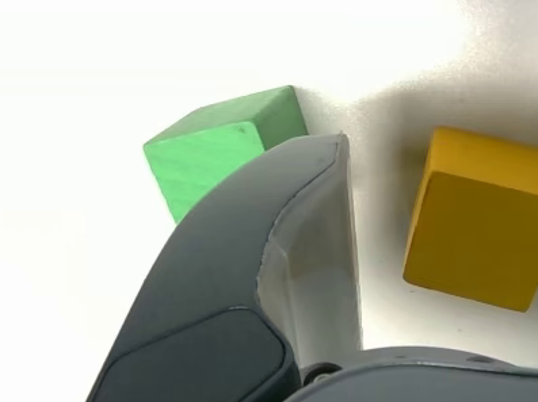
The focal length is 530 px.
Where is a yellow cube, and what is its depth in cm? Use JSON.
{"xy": [485, 219], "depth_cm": 15.2}
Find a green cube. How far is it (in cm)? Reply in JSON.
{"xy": [220, 150], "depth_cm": 15.9}
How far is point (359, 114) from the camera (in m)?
0.188
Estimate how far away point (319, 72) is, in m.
0.185
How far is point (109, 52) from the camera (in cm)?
19.7
